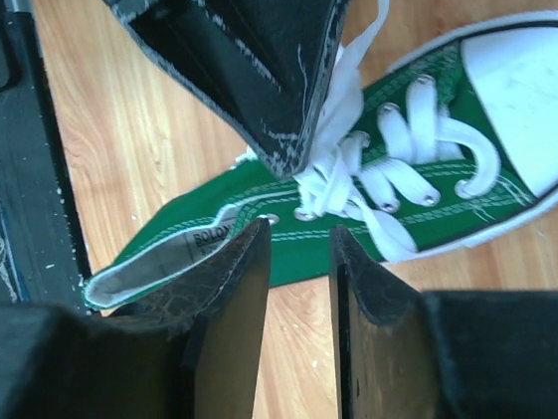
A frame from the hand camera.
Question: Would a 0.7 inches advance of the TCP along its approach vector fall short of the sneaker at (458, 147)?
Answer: yes

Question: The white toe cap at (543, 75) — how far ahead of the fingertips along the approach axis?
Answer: 2.1 inches

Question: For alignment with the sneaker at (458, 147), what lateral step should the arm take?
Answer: 2.6 inches right

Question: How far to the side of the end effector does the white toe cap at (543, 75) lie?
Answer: 3.7 inches right

